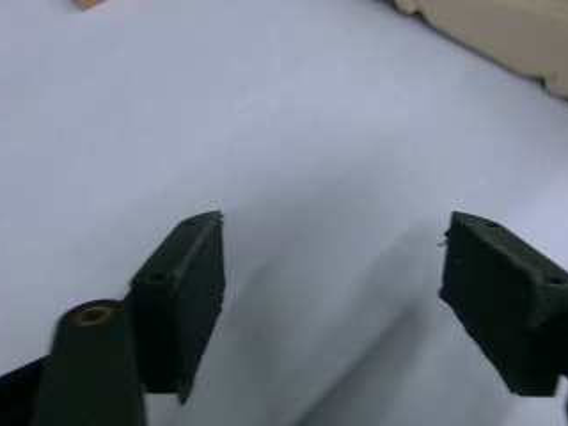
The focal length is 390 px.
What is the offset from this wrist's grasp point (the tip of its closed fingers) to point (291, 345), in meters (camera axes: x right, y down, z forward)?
(-0.012, 0.033, 0.005)

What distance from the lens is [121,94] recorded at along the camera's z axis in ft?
0.52

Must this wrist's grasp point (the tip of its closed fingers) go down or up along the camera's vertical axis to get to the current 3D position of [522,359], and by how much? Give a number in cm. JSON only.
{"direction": "down", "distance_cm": 2.0}

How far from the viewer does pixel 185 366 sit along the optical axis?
7.0 cm

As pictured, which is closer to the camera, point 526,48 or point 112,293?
point 112,293

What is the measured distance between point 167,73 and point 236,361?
0.12 m

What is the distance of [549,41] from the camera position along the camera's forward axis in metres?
0.14

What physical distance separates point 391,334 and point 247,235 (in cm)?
5.7

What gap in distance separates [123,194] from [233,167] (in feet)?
0.13

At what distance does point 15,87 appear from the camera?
160 millimetres

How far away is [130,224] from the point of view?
13.5 cm

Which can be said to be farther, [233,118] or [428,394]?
[233,118]

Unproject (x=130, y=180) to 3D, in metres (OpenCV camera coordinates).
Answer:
(-0.055, -0.012, 0.142)

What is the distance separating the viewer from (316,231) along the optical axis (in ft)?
0.43

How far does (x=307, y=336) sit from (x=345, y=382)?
0.67 inches

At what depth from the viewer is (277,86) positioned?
15.9 centimetres

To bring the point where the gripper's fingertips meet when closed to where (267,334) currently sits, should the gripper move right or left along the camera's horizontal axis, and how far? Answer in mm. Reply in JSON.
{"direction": "left", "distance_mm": 20}

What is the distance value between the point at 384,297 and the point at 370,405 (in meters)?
0.03

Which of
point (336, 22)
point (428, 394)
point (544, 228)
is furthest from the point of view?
point (336, 22)

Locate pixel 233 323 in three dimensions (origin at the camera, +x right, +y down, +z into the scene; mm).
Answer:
(-16, 35, 121)

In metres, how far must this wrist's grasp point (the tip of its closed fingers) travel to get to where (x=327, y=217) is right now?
0.02

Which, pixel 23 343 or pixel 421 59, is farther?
pixel 421 59

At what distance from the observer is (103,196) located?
0.14 meters

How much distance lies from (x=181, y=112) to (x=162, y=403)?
10.4cm

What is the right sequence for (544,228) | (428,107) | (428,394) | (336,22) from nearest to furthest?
(428,394)
(544,228)
(428,107)
(336,22)

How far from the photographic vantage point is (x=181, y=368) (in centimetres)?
6.9

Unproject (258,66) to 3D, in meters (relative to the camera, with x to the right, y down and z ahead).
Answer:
(-0.011, -0.062, 0.163)
